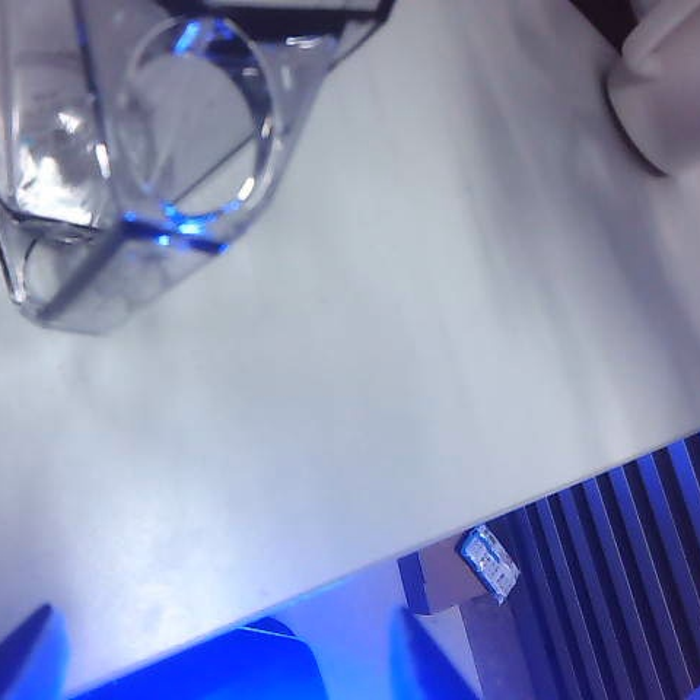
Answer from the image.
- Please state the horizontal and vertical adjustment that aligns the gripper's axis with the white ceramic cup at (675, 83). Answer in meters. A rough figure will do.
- It's 0.19m right and 0.04m up.
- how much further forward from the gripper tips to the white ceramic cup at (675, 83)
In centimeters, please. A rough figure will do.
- The white ceramic cup at (675, 83): 27cm.
